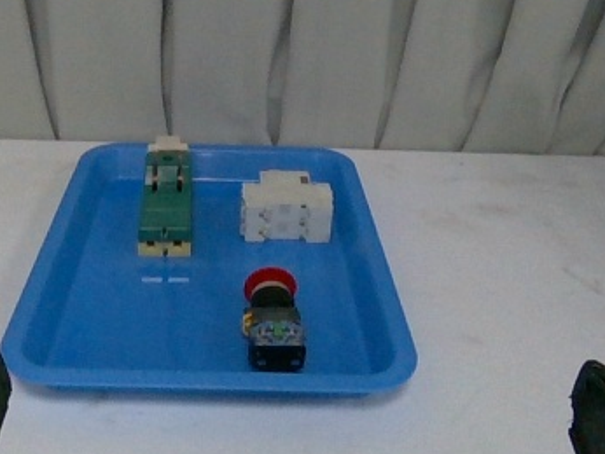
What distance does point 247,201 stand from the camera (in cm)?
58.0

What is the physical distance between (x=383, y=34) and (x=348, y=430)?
40.1 centimetres

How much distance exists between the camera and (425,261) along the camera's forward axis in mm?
611

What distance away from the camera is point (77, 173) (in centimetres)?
61.1

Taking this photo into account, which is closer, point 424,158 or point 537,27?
point 537,27

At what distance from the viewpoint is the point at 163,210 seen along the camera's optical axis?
571mm

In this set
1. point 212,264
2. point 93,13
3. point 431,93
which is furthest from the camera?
point 431,93

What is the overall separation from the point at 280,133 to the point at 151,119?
13.9cm

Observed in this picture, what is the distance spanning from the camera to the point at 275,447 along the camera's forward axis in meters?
0.424

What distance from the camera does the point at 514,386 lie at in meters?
0.490

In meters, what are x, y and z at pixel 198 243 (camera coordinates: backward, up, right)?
(-0.592, -0.014, -0.089)

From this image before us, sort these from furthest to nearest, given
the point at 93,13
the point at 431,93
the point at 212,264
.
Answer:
the point at 431,93, the point at 93,13, the point at 212,264

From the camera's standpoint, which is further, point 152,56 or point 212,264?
point 152,56

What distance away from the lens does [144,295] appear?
1.743ft

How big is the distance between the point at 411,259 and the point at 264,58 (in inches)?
9.69

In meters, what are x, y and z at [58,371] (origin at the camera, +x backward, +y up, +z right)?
(-0.412, -0.088, -0.148)

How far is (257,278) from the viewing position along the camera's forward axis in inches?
19.66

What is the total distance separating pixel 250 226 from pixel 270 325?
151 mm

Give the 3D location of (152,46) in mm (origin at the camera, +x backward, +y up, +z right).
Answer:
(-676, 180, -148)

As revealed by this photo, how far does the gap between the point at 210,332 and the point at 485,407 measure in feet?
0.623

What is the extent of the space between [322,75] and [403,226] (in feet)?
0.578

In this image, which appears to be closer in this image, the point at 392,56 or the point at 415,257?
the point at 415,257

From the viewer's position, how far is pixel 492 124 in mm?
755
